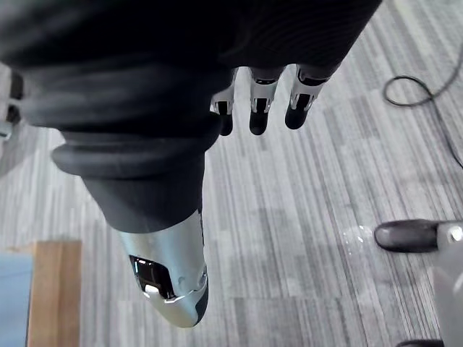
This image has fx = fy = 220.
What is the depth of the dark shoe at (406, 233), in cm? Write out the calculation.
True size ≈ 6.9 cm
Opposite edges: (406, 220), (406, 251)
Apparent size = 251 − 220 = 31 px
Distance = focal length × true size ÷ apparent size = 220 × 6.9 ÷ 31 = 49.0 cm
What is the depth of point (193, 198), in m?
0.065
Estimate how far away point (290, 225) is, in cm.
60.1
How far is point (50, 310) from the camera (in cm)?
95.5
